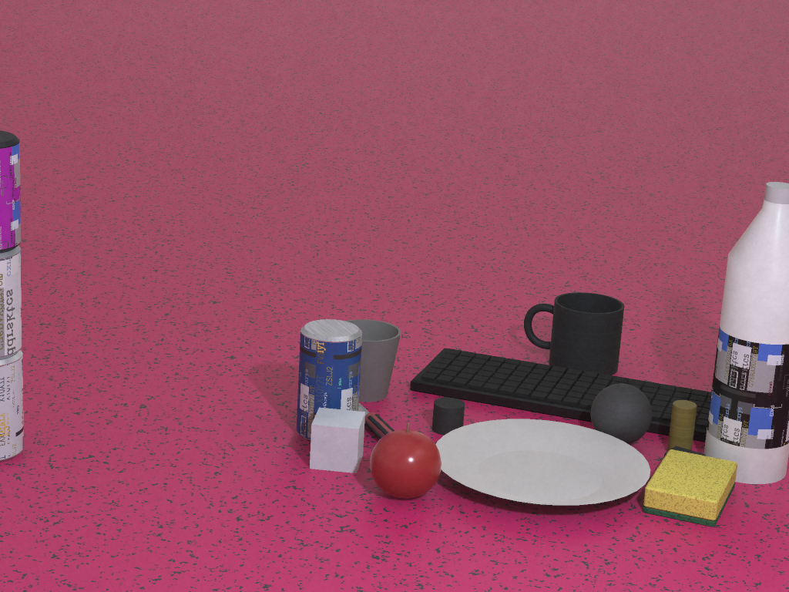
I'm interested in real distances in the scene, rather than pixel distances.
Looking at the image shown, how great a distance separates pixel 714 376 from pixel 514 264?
2.498ft

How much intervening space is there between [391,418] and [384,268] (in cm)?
59.1

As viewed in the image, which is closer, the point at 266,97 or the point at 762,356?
the point at 762,356

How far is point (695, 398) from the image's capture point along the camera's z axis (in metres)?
1.911

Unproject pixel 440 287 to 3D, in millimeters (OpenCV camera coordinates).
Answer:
(65, -11, 2328)

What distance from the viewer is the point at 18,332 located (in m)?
1.646

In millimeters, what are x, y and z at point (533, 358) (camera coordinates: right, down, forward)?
(174, 79, 2061)

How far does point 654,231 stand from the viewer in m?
2.696

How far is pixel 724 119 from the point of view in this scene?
3679mm

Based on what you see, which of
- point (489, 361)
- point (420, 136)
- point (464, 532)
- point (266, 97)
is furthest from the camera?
point (266, 97)

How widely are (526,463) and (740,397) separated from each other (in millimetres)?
232

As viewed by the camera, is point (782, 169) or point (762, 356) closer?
point (762, 356)

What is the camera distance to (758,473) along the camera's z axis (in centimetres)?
171.9

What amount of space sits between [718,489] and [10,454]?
71.3 centimetres

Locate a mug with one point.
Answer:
(582,331)

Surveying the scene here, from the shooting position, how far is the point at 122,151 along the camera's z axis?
3.032 metres

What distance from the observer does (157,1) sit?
4.992 metres

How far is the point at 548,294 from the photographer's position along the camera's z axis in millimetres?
2329

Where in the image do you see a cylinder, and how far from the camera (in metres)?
(682, 424), 1.766 metres
